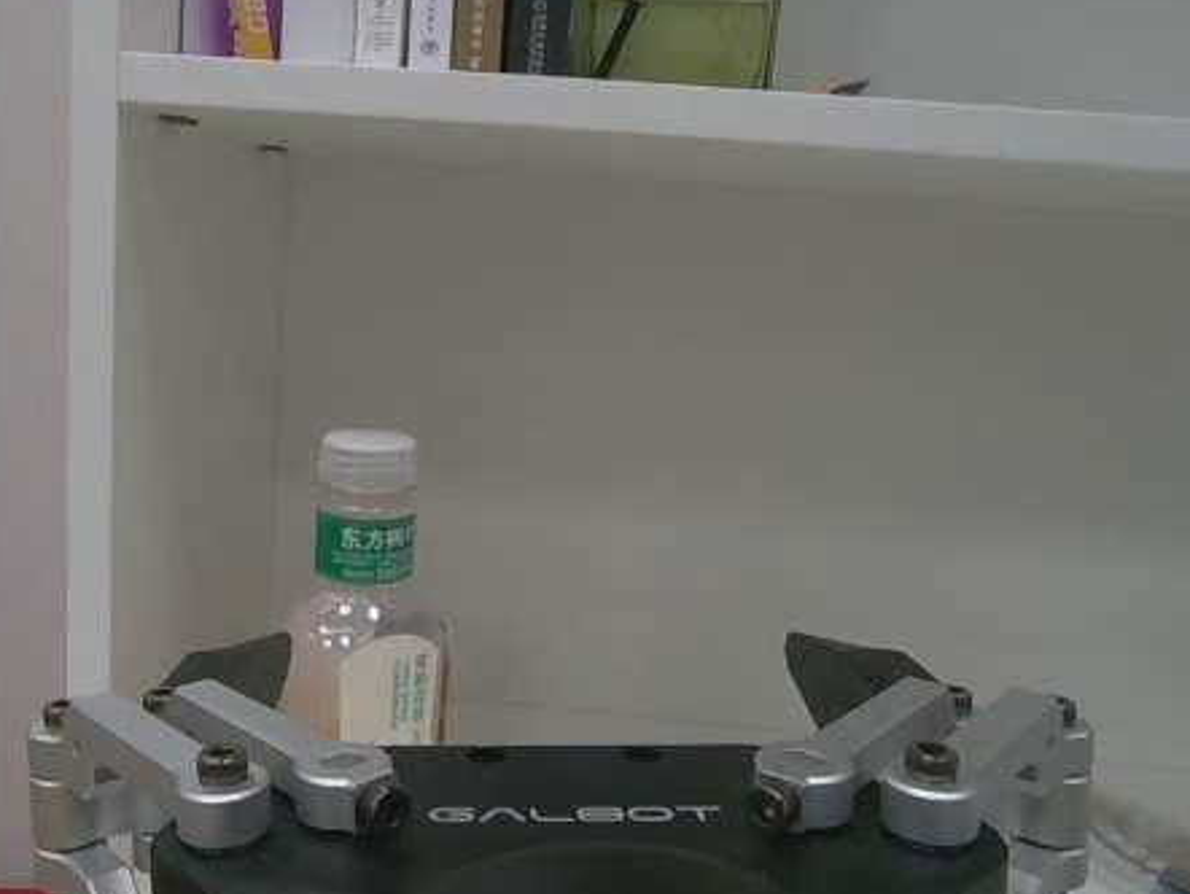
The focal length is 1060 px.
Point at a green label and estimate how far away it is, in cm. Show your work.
Location: (359, 550)
Edge pixels: (316, 547), (413, 547)
Apparent size = 413 − 316 = 97 px
Actual size ≈ 3.9 cm
Distance from the camera = focal length × actual size / apparent size = 1060 × 3.9 / 97 = 42.6 cm
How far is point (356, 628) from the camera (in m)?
0.420
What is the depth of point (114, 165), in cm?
38.8
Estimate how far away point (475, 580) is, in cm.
65.0
